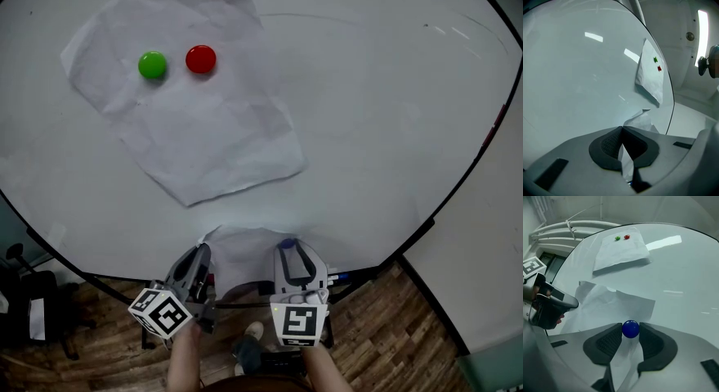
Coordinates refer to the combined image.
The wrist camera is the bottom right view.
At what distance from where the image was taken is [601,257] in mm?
239

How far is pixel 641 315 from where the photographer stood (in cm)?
12.4

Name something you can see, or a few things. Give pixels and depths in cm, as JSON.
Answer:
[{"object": "blue magnet", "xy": [631, 329], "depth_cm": 9.8}]

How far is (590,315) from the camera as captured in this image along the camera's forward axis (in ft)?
0.56

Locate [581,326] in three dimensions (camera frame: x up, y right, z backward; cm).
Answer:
(-9.3, -11.5, -17.0)

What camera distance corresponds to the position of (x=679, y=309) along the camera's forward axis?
0.324 ft

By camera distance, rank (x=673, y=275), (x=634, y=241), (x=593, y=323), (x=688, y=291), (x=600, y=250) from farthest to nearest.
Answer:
(x=600, y=250) > (x=634, y=241) > (x=593, y=323) > (x=673, y=275) > (x=688, y=291)

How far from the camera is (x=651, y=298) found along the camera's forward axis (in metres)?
0.13

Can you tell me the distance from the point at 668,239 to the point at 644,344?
33.9cm

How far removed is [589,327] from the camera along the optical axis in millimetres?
160

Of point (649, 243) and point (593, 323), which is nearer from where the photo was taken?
point (593, 323)

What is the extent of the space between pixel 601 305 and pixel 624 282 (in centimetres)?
8.1

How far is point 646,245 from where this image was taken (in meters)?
0.19

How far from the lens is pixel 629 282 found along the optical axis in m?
0.16

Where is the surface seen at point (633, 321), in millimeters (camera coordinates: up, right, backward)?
(-46, 20, -103)

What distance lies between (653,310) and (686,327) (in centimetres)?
8.1

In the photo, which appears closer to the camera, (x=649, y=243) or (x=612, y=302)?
(x=612, y=302)

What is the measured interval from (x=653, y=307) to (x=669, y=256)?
6.31 inches
